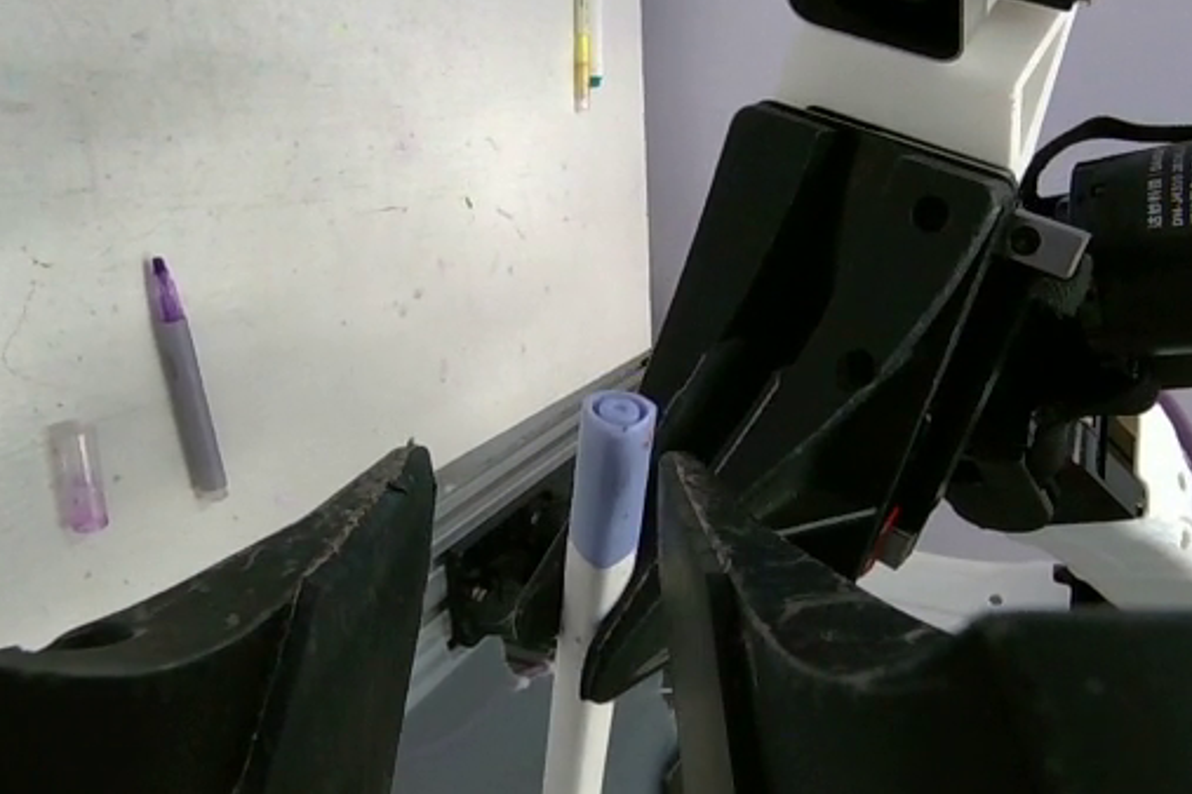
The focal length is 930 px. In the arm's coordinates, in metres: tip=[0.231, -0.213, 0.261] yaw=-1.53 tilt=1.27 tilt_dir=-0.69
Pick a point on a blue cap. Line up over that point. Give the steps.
Blue cap: pixel (617, 438)
Going straight down, the gripper lands: left of the image
Error right in the image ≈ 0.005 m
Error up in the image ≈ 0.005 m
Image right, in the arm's axes = (cos(yaw), sin(yaw)) = (cos(-1.53), sin(-1.53)) = (0.041, -0.999)
Image up, in the arm's axes = (-sin(yaw), cos(yaw)) = (0.999, 0.041)
Move = error right × image right + error up × image up = 0.005 × (0.041, -0.999) + 0.005 × (0.999, 0.041) = (0.005, -0.005) m
Goal = tip + move = (0.231, -0.213) + (0.005, -0.005) = (0.236, -0.218) m
Distance to move = √(0.005² + (-0.005)²) = 0.007 m
Lined up before moving (within 0.02 m)? 0.007 < 0.02, so yes
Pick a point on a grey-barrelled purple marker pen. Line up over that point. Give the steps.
Grey-barrelled purple marker pen: pixel (172, 327)
Going straight down, the gripper lands: left of the image
Error right in the image ≈ 0.132 m
Error up in the image ≈ 0.012 m
Image right, in the arm's axes = (cos(yaw), sin(yaw)) = (cos(-1.53), sin(-1.53)) = (0.041, -0.999)
Image up, in the arm's axes = (-sin(yaw), cos(yaw)) = (0.999, 0.041)
Move = error right × image right + error up × image up = 0.132 × (0.041, -0.999) + 0.012 × (0.999, 0.041) = (0.017, -0.131) m
Goal = tip + move = (0.231, -0.213) + (0.017, -0.131) = (0.248, -0.344) m
Distance to move = √(0.017² + (-0.131)²) = 0.132 m
Lined up before moving (within 0.02 m)? 0.132 ≥ 0.02, so no
